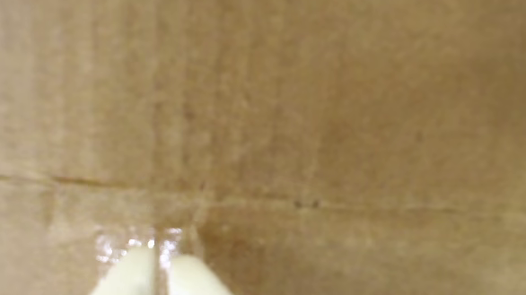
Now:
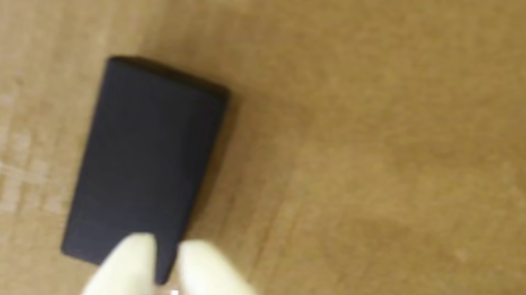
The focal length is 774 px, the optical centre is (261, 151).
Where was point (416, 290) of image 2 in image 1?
out of view
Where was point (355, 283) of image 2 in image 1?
out of view
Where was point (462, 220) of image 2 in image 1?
out of view
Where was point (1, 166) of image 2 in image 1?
out of view
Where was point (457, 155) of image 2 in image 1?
out of view
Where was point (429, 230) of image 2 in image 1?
out of view
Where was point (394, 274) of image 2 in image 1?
out of view
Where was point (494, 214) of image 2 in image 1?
out of view
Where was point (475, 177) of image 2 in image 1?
out of view
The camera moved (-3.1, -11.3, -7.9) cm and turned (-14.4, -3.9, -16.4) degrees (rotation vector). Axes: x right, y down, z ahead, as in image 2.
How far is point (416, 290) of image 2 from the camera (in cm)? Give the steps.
Same point in image 1: out of view, so can't triangulate
Depth by eye ~ 15.9 cm
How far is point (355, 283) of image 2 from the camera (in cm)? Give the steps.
Same point in image 1: out of view, so can't triangulate
Depth by eye ~ 15.9 cm
